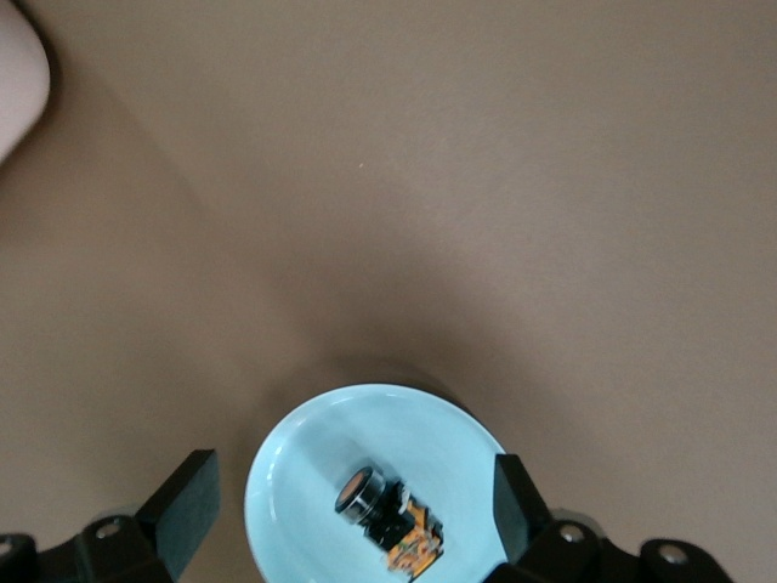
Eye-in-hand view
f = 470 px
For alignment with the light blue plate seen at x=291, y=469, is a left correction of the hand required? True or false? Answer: True.
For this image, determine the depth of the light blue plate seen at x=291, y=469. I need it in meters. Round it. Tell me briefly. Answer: The camera is 0.31m from the light blue plate seen at x=291, y=469.
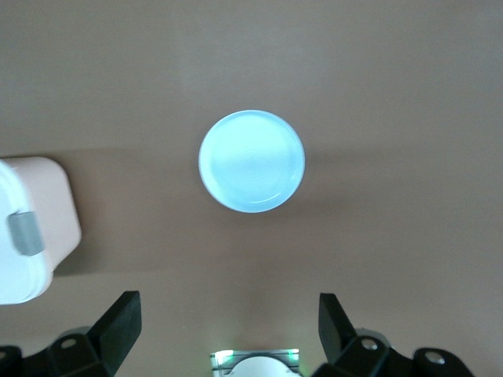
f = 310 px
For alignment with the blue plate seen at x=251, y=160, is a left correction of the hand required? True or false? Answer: False.
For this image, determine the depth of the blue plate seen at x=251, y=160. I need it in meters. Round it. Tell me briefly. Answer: The camera is 0.55m from the blue plate seen at x=251, y=160.
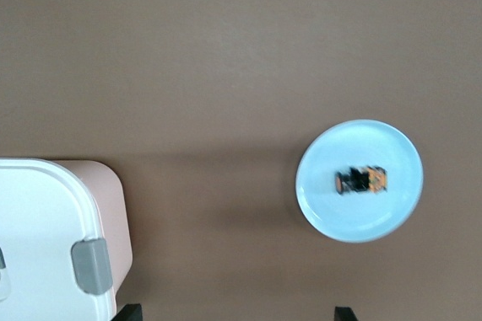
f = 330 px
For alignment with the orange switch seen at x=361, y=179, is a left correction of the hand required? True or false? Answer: False.
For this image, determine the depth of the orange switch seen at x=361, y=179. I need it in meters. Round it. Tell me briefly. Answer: The camera is 0.46m from the orange switch seen at x=361, y=179.
